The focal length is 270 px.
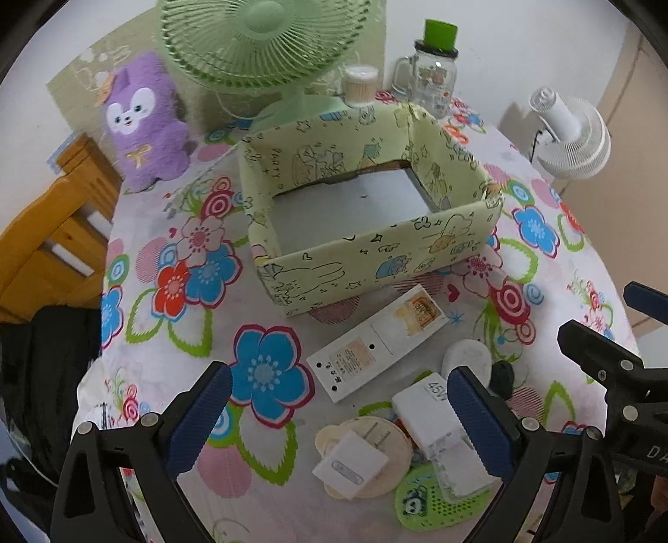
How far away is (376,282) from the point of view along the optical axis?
0.225 meters

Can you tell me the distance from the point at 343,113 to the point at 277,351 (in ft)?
0.784

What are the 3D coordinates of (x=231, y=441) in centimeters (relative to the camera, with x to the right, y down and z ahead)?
(-9.3, 15.1, 18.9)

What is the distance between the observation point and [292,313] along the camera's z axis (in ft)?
0.759

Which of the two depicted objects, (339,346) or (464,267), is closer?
(339,346)

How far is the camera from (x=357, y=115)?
237 mm

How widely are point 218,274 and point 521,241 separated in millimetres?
362

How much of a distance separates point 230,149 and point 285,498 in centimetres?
45.5

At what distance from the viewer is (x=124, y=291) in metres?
0.265

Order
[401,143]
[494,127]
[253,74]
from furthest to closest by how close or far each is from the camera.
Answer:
[494,127]
[401,143]
[253,74]

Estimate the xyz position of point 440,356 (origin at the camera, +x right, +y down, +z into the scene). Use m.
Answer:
(0.097, 0.076, 0.218)

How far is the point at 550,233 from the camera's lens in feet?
0.908

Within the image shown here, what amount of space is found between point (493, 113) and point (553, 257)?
0.588 meters

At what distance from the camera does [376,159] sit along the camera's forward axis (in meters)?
0.292

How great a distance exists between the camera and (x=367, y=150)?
0.905 feet

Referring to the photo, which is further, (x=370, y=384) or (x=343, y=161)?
(x=343, y=161)

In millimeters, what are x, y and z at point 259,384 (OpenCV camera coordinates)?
(-67, 100, 214)

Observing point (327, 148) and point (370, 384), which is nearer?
point (370, 384)

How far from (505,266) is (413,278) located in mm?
118

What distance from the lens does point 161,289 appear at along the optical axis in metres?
0.263

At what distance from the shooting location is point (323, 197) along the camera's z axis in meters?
0.296

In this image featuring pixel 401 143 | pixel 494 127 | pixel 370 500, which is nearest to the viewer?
pixel 370 500

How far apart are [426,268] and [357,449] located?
0.165 metres
